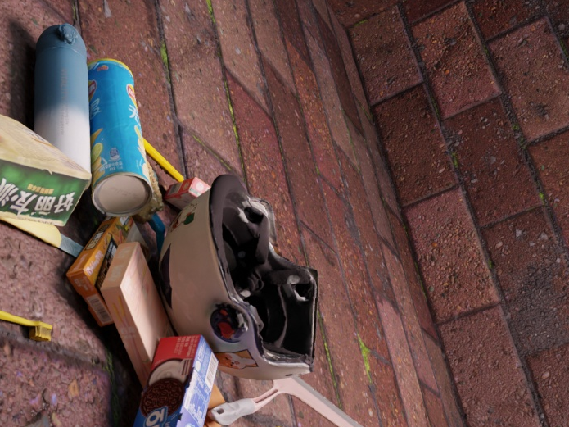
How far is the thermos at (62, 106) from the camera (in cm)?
87.1
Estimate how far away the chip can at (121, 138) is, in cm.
90.6
